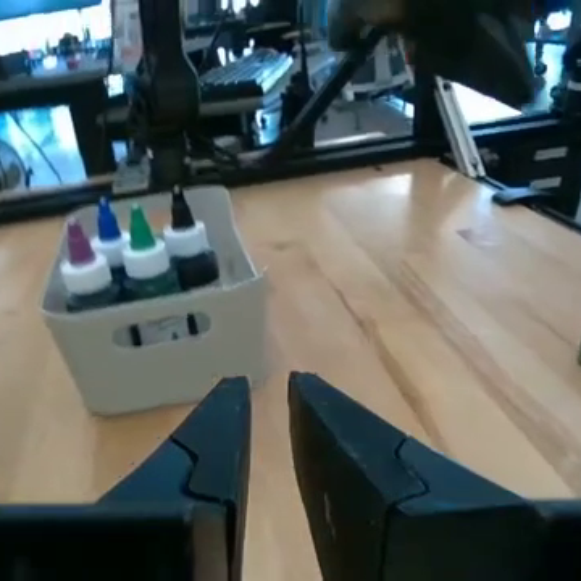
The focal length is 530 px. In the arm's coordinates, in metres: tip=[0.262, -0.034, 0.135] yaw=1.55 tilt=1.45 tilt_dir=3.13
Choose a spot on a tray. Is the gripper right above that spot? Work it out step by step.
Tray: at (83, 342)
Where the gripper would land: below the picture
Gap right in the picture: about -0.098 m
Gap up in the picture: about 0.171 m
Picture right, in the arm's axes = (cos(yaw), sin(yaw)) = (cos(1.55), sin(1.55)) = (0.021, 1.000)
Picture up, in the arm's axes = (-sin(yaw), cos(yaw)) = (-1.000, 0.021)
Move = gap right * picture right + gap up * picture up = -0.098 * (0.021, 1.000) + 0.171 * (-1.000, 0.021) = (-0.173, -0.094) m
New position = tip + move = (0.262, -0.034) + (-0.173, -0.094) = (0.089, -0.128) m
Length of the move = sqrt((-0.173)^2 + (-0.094)^2) = 0.197 m
Lined up (within 0.02 m)? 0.197 >= 0.02, so no
